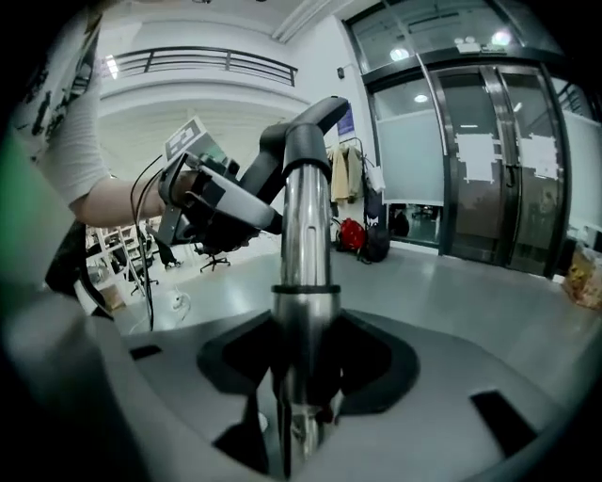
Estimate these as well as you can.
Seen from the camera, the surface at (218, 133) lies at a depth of 2.5 meters.
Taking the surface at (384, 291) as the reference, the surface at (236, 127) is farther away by 1.4 meters.
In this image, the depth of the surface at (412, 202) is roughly 1.7 meters.
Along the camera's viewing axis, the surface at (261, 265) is 2.1 meters out.
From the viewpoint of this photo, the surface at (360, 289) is 1.2 meters away.
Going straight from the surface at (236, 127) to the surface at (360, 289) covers 3.9 meters.
